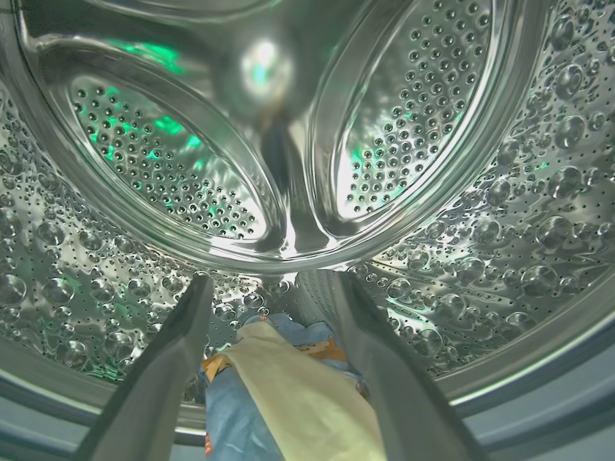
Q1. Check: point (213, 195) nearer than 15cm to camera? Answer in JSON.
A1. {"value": false}

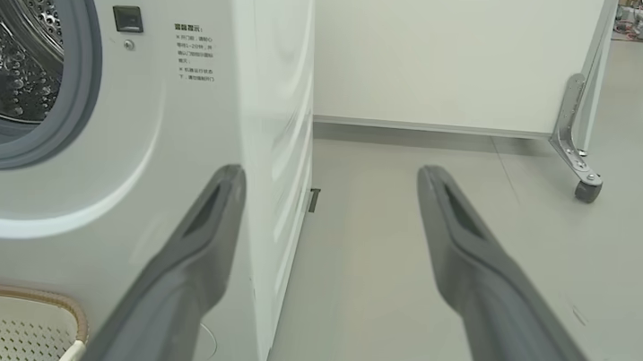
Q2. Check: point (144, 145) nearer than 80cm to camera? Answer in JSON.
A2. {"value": true}

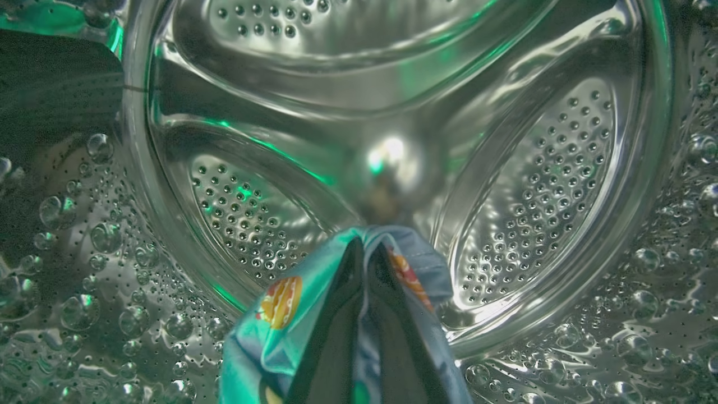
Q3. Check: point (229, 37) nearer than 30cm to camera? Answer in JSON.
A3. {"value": true}

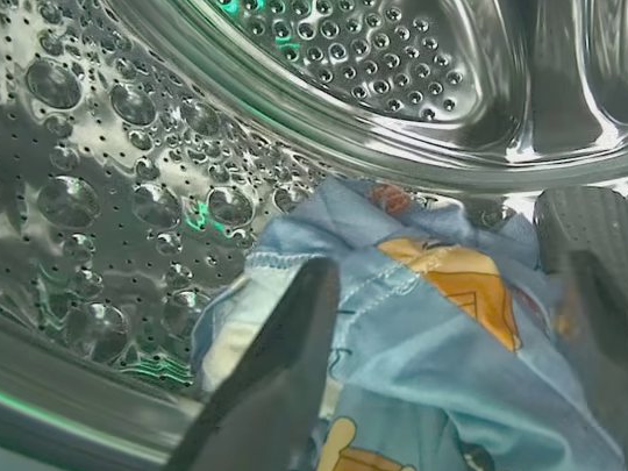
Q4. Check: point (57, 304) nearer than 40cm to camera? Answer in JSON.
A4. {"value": true}

